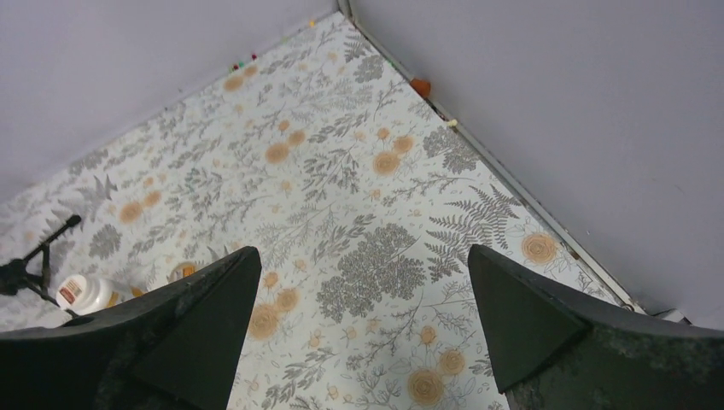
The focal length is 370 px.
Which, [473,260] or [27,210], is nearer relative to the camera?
[473,260]

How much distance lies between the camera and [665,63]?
10.65 inches

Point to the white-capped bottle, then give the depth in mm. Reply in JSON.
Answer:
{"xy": [85, 293], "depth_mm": 432}

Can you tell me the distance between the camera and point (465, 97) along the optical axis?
1.777ft

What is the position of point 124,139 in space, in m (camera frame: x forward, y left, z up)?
(0.687, 0.453, 0.130)

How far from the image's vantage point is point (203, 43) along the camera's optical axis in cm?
67.0

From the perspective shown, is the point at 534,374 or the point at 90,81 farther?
the point at 90,81

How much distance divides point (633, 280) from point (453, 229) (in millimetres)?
217

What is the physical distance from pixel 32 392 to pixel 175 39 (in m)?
0.729

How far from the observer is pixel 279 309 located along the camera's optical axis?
0.487 meters

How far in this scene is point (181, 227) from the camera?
0.573m

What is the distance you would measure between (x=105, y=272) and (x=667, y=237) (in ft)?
2.400

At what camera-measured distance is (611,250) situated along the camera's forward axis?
44.0cm

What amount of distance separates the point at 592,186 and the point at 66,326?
1.526 feet

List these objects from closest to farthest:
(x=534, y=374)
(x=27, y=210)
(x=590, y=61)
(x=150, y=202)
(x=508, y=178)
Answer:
(x=534, y=374) → (x=590, y=61) → (x=508, y=178) → (x=150, y=202) → (x=27, y=210)

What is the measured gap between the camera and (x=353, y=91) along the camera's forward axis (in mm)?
628

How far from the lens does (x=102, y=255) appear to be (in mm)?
580

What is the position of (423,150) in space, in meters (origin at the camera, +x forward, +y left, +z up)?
(0.550, -0.087, 0.087)
